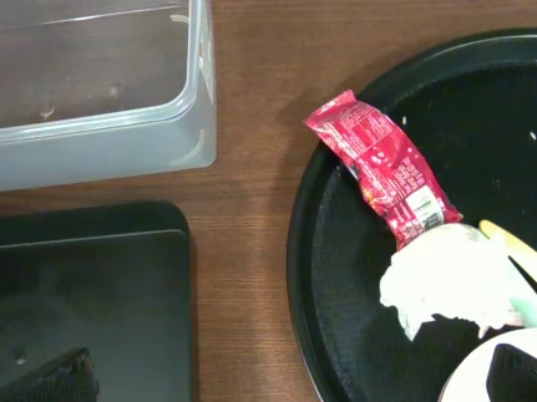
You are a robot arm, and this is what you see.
Would a line sliding down from the top of the photo reach the white tissue before the red sachet wrapper?

No

Reading the picture like a line of English text, which of the red sachet wrapper or the white tissue would you reach first?

The red sachet wrapper

Suppose the white tissue slid a tiny bit left within the picture. Would its on-screen distance from the red sachet wrapper grow?

No

